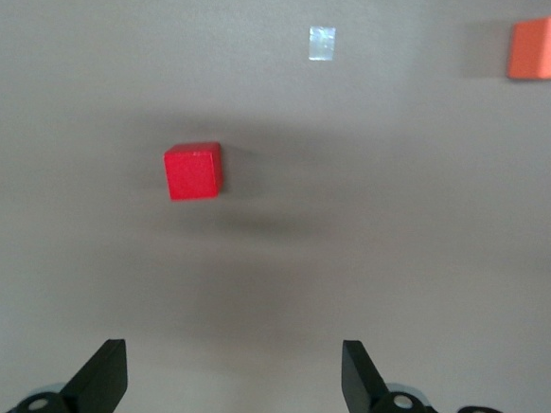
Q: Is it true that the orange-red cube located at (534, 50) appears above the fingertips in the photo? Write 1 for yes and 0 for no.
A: 1.
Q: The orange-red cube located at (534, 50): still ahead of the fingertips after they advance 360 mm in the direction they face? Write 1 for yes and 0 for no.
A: 0
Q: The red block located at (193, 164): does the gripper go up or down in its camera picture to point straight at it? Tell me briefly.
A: It's up.
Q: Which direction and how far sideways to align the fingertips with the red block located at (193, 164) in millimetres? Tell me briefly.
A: Probably 54 mm to the left.
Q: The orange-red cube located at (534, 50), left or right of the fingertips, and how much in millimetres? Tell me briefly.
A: Approximately 258 mm to the right.
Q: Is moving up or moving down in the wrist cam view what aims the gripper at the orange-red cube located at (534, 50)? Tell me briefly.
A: Up, as the camera sees it.
